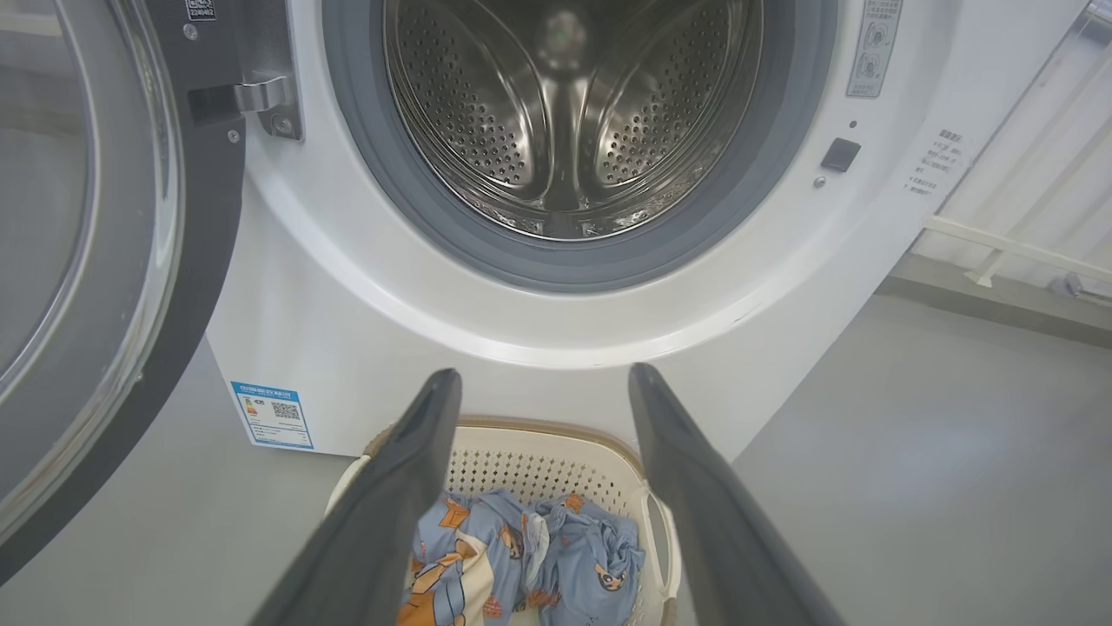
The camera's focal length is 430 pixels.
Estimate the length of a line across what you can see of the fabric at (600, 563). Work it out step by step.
Physical size ≈ 9.0 cm
Endpoints: (545, 558), (639, 567)
Apparent size = √((639 - 545)² + (567 - 558)²) = 94 px
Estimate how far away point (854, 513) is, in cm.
60.9
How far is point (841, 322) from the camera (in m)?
0.386
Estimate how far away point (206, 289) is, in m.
0.249
